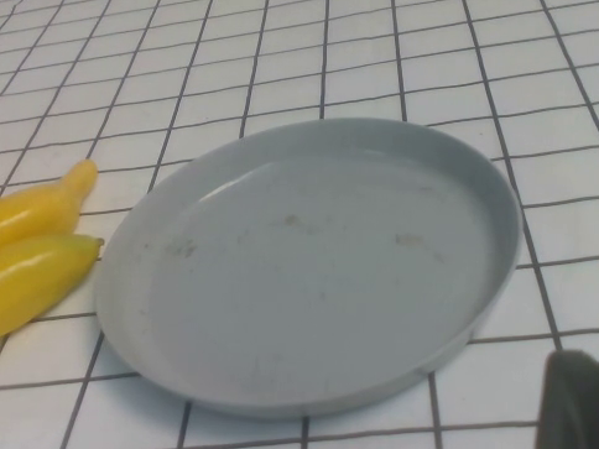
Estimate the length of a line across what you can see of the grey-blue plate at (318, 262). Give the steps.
Real span: about 19.0 cm
Opposite edges: (97, 301), (519, 236)
Span in pixels = sqrt((519 - 97)^2 + (301 - 236)^2) = 427 px
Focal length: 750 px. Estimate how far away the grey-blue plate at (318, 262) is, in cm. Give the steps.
Distance from the camera = focal length * real span / span in pixels = 750 * 19.0 / 427 = 33.4 cm
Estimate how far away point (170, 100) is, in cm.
50.6
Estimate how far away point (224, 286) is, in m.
0.357
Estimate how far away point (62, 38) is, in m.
0.618
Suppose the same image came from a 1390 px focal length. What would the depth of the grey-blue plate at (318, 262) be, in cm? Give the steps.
Distance from the camera = focal length * real span / span in pixels = 1390 * 19.0 / 427 = 61.9 cm
